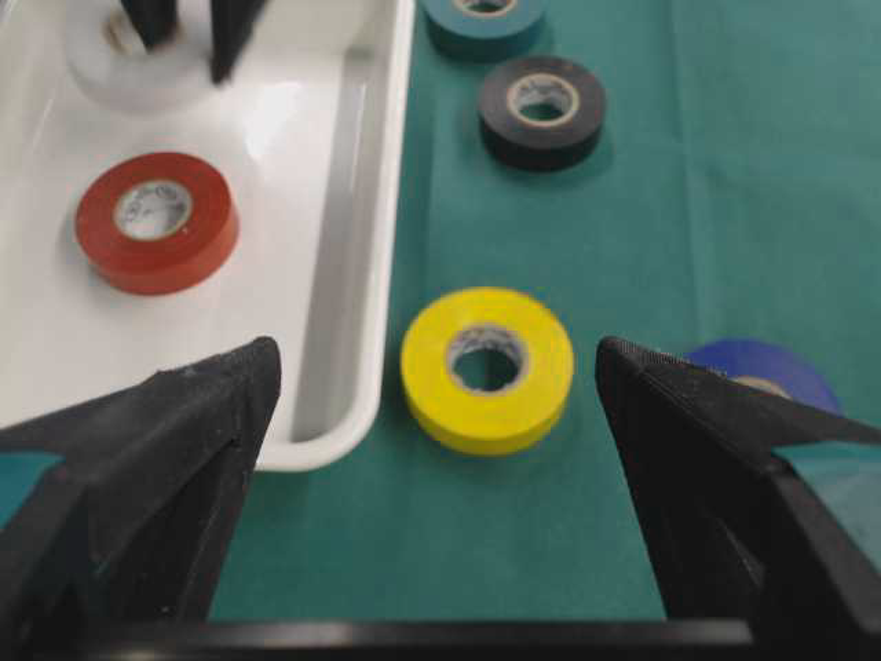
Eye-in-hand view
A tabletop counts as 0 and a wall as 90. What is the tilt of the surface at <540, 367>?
Approx. 4 deg

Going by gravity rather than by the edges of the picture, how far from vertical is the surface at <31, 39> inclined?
Approx. 18 deg

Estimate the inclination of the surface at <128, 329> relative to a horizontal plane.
Approx. 0 deg

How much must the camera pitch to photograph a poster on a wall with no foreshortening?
Approx. 59 deg

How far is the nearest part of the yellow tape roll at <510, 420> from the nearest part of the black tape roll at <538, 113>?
Approx. 8.7 cm

